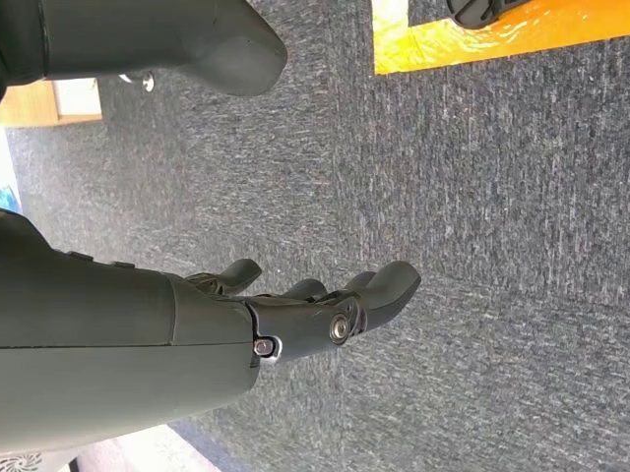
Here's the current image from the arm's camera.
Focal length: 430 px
Query: The point at (620, 157) is how far from the camera?
Options: 0.729 m | 0.449 m
Result: 0.449 m
Query: How much distance separates the camera from the point at (531, 414)?
Options: 0.571 m | 0.264 m
Result: 0.571 m
Query: How far away does the point at (440, 278) sit from the point where this was shot?
Options: 0.621 m | 0.367 m
Result: 0.621 m
Query: what depth is the point at (525, 71) at
Options: 0.492 m | 0.838 m
Result: 0.492 m
Query: The point at (73, 198) or the point at (370, 237): which one is farther away from the camera?
Options: the point at (73, 198) | the point at (370, 237)
Result: the point at (73, 198)
Query: Checking: how far is the point at (460, 104) from my camera right now?
Options: 0.373 m | 0.549 m
Result: 0.549 m
